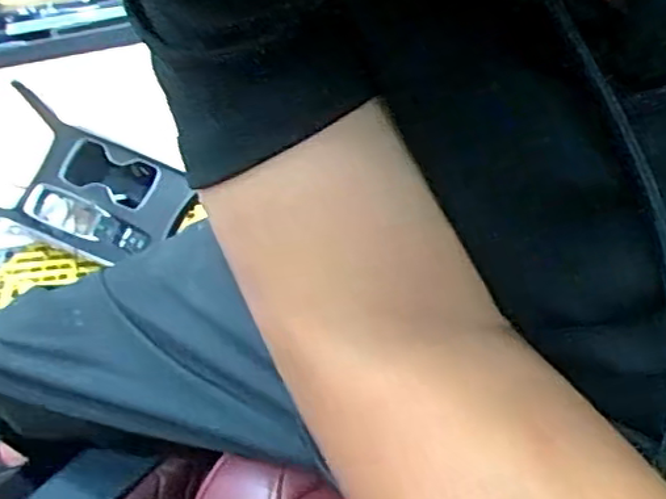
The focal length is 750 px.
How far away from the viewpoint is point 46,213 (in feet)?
4.786

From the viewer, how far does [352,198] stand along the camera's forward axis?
23.6 centimetres

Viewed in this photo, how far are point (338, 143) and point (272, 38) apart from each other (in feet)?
0.124

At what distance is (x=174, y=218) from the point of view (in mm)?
1388

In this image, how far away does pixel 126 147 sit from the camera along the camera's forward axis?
1.490m

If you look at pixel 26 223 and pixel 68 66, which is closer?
pixel 26 223

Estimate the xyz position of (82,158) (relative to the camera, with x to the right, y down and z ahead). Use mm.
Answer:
(-490, -179, 1482)

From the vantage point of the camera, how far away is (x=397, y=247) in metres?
0.236

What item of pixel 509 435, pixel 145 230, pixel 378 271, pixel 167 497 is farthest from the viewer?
pixel 145 230

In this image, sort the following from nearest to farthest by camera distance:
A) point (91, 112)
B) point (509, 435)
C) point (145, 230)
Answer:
point (509, 435)
point (145, 230)
point (91, 112)

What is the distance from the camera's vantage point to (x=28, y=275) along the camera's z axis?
4.589 ft

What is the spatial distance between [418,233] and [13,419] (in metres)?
0.525

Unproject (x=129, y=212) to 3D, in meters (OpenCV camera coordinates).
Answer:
(-0.382, -0.070, 1.421)

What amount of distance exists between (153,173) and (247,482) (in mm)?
1048

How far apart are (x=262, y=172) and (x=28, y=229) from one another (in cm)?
134.3

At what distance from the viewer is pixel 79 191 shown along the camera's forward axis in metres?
1.467

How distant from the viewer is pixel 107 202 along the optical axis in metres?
1.441

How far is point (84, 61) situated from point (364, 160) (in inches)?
63.97

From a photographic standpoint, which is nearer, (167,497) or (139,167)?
(167,497)

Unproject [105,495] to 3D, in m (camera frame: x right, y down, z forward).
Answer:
(-0.195, 0.212, 0.651)

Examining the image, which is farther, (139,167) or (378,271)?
(139,167)

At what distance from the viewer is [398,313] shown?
0.232m
